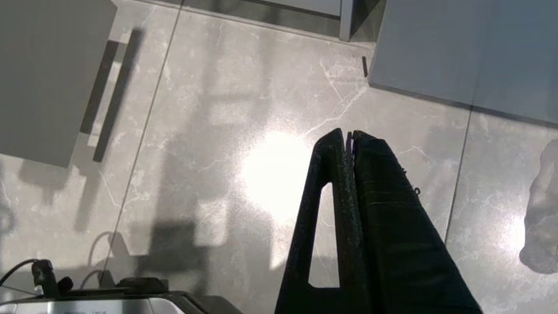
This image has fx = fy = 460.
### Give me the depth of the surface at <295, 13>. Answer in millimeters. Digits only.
738

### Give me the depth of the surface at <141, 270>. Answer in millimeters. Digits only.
724

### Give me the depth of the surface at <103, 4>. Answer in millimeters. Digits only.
678

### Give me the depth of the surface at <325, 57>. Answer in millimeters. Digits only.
726

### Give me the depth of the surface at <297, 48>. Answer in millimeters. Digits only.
734

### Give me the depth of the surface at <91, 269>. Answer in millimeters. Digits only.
734

